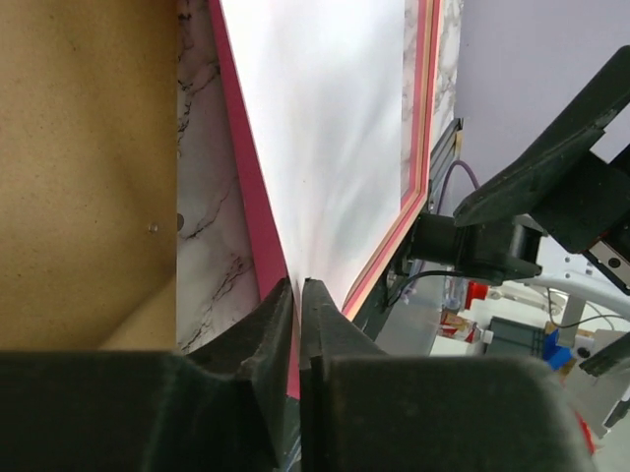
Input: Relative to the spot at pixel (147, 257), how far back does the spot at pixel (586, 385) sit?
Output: 26.4 in behind.
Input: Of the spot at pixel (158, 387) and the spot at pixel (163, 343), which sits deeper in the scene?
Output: That's the spot at pixel (163, 343).
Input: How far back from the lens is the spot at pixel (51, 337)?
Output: Depth: 4.8 in.
